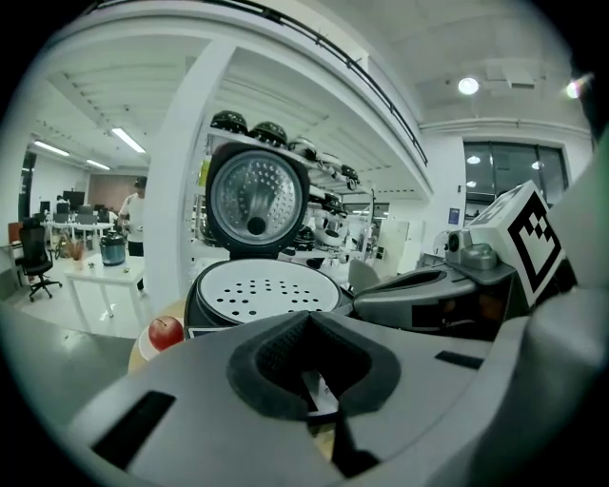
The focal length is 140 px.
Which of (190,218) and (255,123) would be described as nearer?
(190,218)

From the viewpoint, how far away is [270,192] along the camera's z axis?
0.347 m

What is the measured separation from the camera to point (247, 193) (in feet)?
1.056

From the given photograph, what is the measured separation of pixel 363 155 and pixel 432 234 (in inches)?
120.52

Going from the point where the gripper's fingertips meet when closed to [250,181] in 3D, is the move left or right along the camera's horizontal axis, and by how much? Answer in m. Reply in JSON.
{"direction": "left", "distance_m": 0.140}

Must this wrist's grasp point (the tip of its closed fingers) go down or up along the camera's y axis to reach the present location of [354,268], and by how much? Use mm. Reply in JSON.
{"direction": "down", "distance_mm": 185}

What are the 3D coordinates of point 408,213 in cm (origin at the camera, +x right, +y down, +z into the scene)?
(324.6, -89.5, 396.9)

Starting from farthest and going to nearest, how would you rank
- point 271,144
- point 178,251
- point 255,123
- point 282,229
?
point 255,123 → point 271,144 → point 178,251 → point 282,229

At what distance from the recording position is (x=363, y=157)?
2.653 m

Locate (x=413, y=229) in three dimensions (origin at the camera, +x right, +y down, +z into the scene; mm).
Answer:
(3195, -357, 3716)

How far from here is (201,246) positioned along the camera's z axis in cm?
98.8

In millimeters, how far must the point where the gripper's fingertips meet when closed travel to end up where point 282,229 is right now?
297

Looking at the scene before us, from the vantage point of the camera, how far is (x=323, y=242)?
1581 mm

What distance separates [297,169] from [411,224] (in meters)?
4.719

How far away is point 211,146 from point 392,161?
2.602m

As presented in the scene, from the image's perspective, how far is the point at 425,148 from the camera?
3409mm

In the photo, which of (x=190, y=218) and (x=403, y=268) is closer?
(x=190, y=218)

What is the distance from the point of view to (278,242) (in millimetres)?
381

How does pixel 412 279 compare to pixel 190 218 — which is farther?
pixel 190 218

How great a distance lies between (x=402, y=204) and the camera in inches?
164.31

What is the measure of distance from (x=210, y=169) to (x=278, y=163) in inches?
6.09

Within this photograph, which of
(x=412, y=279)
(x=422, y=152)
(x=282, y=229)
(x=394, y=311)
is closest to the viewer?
(x=394, y=311)

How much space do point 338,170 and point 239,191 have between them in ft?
4.237

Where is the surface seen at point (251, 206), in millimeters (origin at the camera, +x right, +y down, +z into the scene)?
(-135, -86, 336)

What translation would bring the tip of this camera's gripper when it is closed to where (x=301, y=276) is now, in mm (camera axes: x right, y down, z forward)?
(-20, 25, 209)

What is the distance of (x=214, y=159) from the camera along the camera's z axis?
0.241 meters

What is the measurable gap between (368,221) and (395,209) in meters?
3.384
